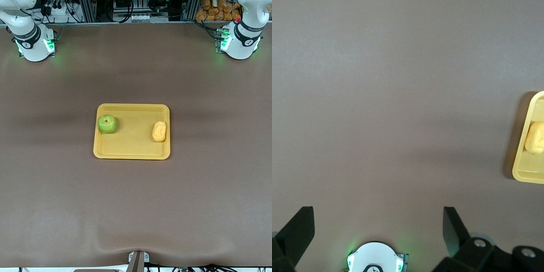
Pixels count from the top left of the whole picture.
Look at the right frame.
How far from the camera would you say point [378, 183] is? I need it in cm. 66.8 centimetres
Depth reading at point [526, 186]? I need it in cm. 68.4 centimetres
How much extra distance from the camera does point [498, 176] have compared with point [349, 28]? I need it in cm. 10.6 centimetres
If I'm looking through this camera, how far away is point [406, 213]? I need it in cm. 69.2 centimetres
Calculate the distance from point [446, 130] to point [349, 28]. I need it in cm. 38.1 centimetres
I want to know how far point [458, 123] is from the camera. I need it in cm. 63.5 centimetres
